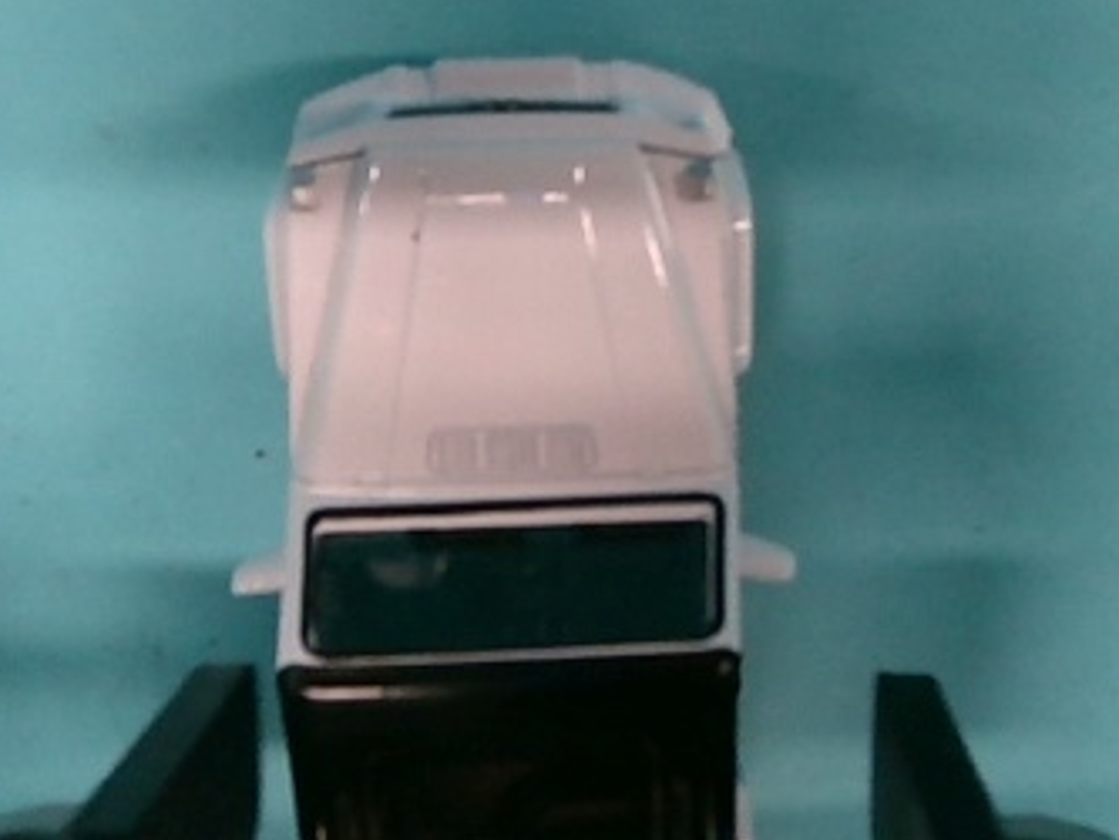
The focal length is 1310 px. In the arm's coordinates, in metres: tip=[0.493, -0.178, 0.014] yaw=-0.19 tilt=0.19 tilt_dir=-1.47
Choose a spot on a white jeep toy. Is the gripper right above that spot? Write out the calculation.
White jeep toy: pixel (512, 418)
Going straight down, the gripper lands at: (574, 727)
Offset right in the image ≈ -0.004 m
Offset up in the image ≈ 0.054 m
Image right, in the arm's axes = (cos(yaw), sin(yaw)) = (cos(-0.19), sin(-0.19)) = (0.982, -0.189)
Image up, in the arm's axes = (-sin(yaw), cos(yaw)) = (0.189, 0.982)
Move = offset right × image right + offset up × image up = -0.004 × (0.982, -0.189) + 0.054 × (0.189, 0.982) = (0.006, 0.054) m
Goal = tip + move = (0.493, -0.178) + (0.006, 0.054) = (0.499, -0.124) m
Length of the move = √(0.006² + 0.054²) = 0.054 m
Lined up (within 0.02 m)? 0.054 ≥ 0.02, so no
